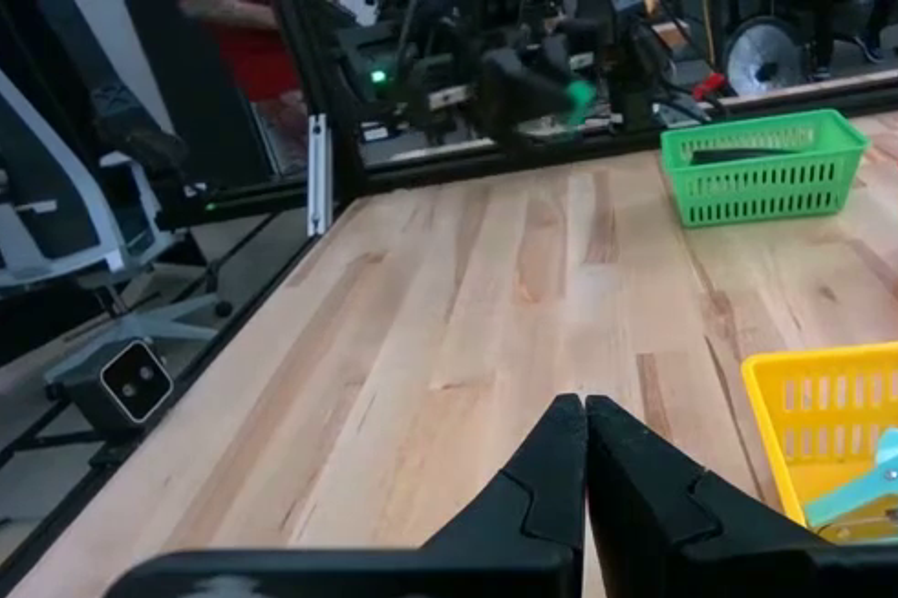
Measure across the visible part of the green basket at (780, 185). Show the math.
Actual size ≈ 14.0 cm
Edges: (670, 178), (861, 157)
Size in pixels = √((861 - 670)² + (178 - 157)²) = 192 px
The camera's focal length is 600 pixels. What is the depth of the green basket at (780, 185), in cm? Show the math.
Depth = focal length · actual size / size in pixels = 600 · 14.0 / 192 = 43.8 cm
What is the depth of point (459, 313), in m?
0.450
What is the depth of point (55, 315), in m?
2.400
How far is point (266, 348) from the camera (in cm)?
45.7
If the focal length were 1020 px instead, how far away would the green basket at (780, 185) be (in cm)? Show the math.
Depth = focal length · actual size / size in pixels = 1020 · 14.0 / 192 = 74.4 cm
